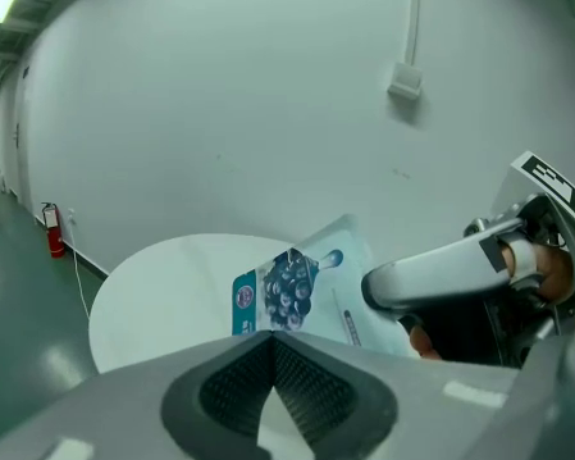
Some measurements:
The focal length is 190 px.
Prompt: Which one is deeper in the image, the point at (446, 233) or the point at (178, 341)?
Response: The point at (446, 233), I'd say.

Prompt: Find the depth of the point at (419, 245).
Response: 58 centimeters, roughly.

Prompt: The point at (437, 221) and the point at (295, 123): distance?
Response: Straight line: 53 centimeters.

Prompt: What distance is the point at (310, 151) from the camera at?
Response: 56 centimeters, roughly.

